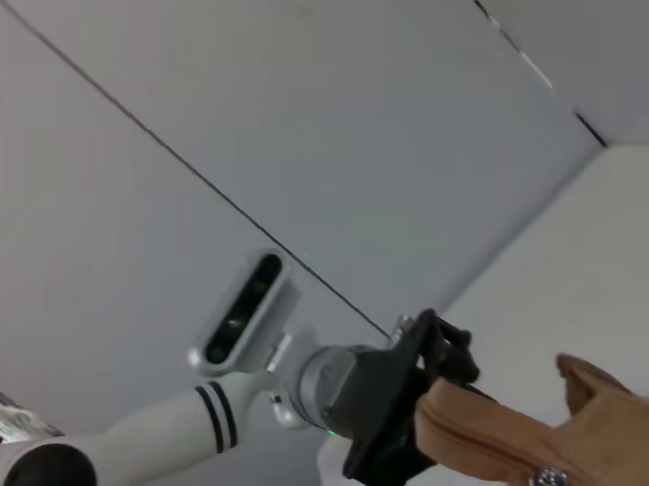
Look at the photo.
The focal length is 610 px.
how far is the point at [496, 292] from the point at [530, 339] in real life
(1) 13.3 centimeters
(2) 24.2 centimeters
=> 1
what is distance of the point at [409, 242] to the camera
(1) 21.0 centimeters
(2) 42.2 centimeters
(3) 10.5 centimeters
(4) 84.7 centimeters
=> 4
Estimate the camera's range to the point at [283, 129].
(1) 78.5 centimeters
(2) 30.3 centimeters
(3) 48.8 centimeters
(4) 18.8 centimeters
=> 1
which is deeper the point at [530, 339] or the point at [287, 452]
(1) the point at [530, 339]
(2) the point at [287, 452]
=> 2
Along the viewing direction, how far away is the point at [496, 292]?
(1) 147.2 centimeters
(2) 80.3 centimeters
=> 2
